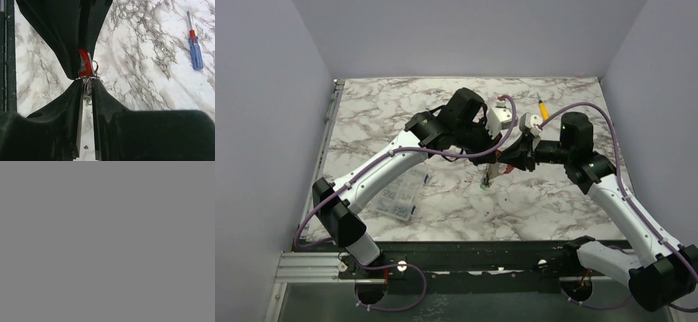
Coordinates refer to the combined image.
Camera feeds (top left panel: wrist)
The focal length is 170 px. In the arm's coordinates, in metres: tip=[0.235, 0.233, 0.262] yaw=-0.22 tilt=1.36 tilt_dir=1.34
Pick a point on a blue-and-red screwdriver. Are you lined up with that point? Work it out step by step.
Blue-and-red screwdriver: pixel (195, 49)
Where the gripper would land if it went straight down: (87, 83)
Gap right in the picture ≈ 0.288 m
Gap up in the picture ≈ 0.180 m
Picture right, in the arm's axes = (cos(yaw), sin(yaw)) = (cos(-0.22), sin(-0.22)) = (0.976, -0.218)
Picture up, in the arm's axes = (-sin(yaw), cos(yaw)) = (0.218, 0.976)
Move = gap right × picture right + gap up × picture up = 0.288 × (0.976, -0.218) + 0.180 × (0.218, 0.976) = (0.320, 0.113) m
New position = tip + move = (0.235, 0.233) + (0.320, 0.113) = (0.555, 0.346) m
Length of the move = √(0.320² + 0.113²) = 0.339 m
Lined up (within 0.02 m)? 0.339 ≥ 0.02, so no
